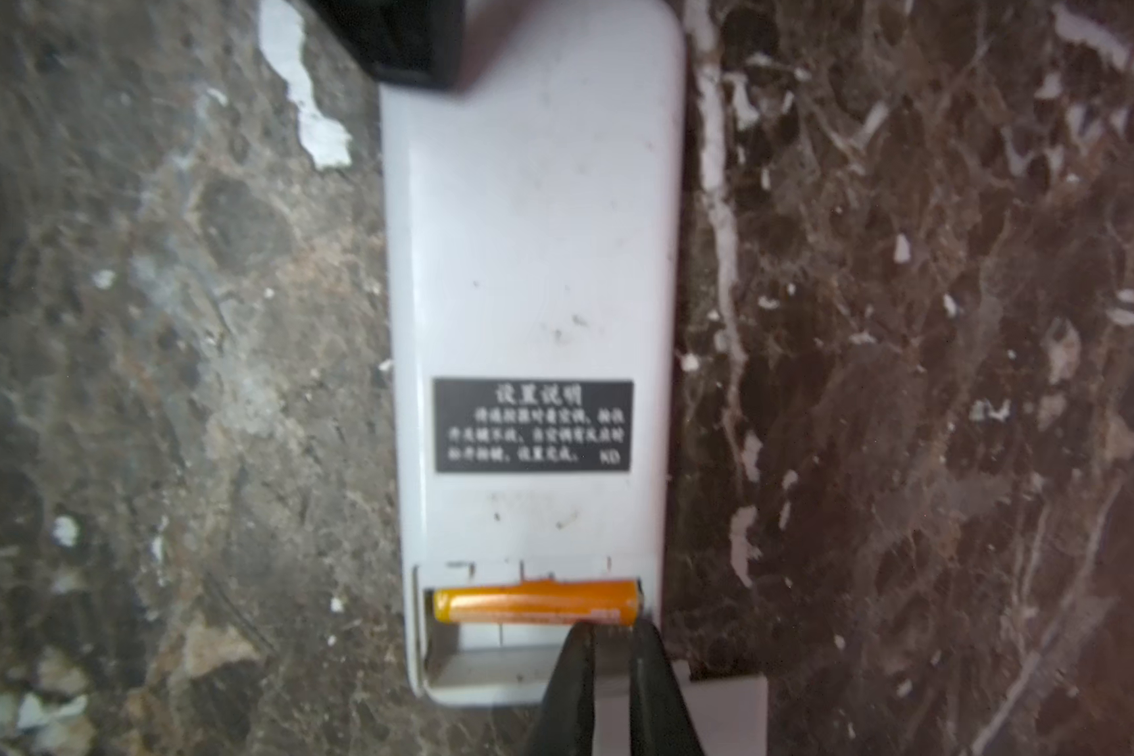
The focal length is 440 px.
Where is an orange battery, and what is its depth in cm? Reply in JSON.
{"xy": [531, 603], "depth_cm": 9.0}
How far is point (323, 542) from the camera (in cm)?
9.8
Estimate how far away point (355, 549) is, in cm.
10.0
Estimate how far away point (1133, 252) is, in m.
0.121
